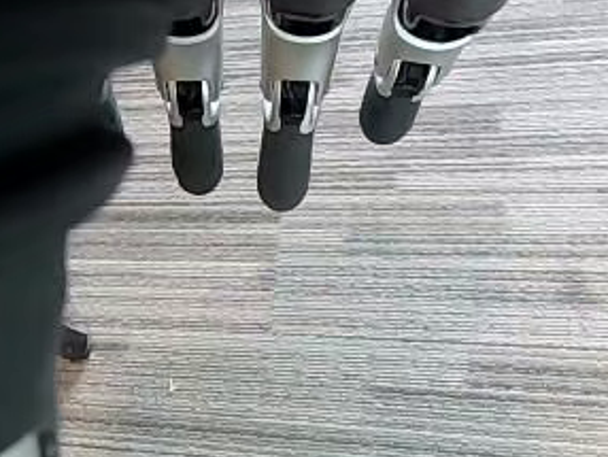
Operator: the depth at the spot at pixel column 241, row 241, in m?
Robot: 0.628 meters
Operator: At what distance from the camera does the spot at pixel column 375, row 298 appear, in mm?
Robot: 588 millimeters
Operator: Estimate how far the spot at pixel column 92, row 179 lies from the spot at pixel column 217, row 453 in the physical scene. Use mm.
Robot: 549 millimeters
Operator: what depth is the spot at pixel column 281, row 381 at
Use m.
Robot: 0.577 meters
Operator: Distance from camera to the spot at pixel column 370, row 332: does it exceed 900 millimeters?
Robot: nope
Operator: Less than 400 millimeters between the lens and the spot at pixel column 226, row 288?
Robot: nope
